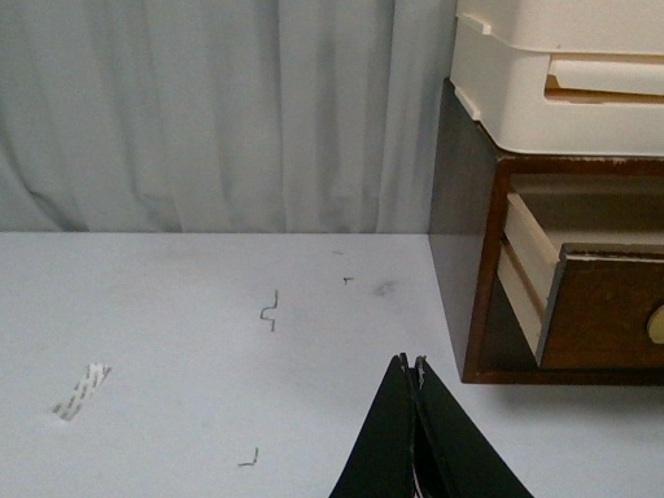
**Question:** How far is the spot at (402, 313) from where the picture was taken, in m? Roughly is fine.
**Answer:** About 0.55 m.

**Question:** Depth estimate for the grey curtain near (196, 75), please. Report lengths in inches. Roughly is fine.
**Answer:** About 22 in.

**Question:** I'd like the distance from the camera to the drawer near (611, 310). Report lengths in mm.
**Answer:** About 273 mm.

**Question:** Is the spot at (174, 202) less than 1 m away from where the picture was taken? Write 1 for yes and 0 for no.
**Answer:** 1

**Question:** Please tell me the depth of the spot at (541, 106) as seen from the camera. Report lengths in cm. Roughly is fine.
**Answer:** About 34 cm.

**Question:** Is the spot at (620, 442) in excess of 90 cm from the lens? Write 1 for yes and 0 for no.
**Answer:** 0

